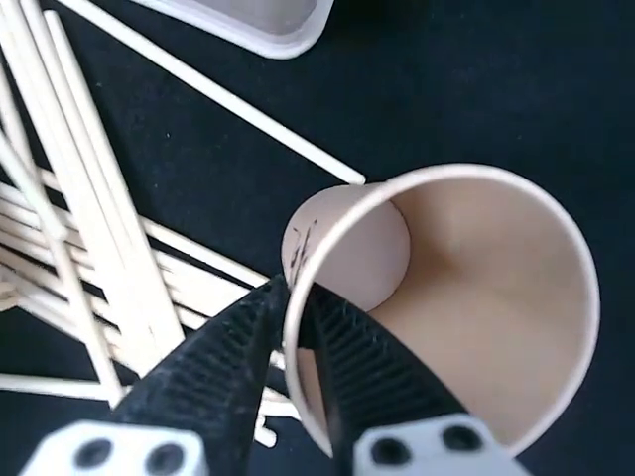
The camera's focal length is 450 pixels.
Identify whichever of the spot at pixel (456, 455) and the spot at pixel (137, 24) lies farther from the camera.

spot at pixel (137, 24)

I need the actual distance from the spot at pixel (26, 220) to the spot at pixel (137, 24), not the on-screen one. Measure in centimetres.

9.1

I want to know how far the spot at pixel (344, 130) is from the camera. Measure in centimetres.

18.2

For the log: distance between the spot at pixel (66, 264) and the spot at pixel (201, 37), in centimetres?

10.7

